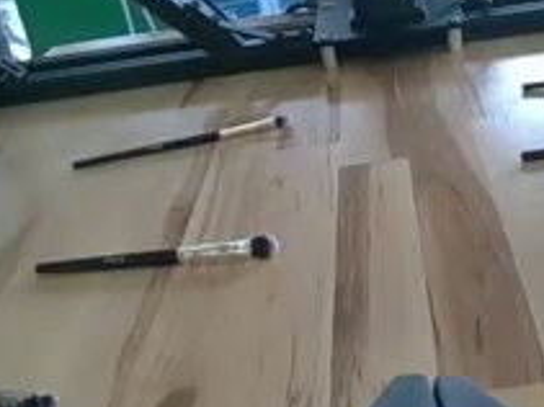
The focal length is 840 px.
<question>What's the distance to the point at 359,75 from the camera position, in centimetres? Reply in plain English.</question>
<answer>Along the camera's viewing axis, the point at 359,75 is 67.9 centimetres out.</answer>
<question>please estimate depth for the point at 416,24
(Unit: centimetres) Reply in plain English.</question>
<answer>Looking through the camera, the point at 416,24 is about 70.1 centimetres away.</answer>
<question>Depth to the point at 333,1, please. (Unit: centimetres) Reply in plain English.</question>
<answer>In camera coordinates, the point at 333,1 has a depth of 76.3 centimetres.</answer>
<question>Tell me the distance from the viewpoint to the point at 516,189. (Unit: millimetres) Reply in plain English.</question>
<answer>The z-distance from the camera to the point at 516,189 is 456 millimetres.</answer>
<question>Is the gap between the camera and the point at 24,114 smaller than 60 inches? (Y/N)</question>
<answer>Y</answer>
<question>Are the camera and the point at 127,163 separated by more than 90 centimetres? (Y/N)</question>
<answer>N</answer>
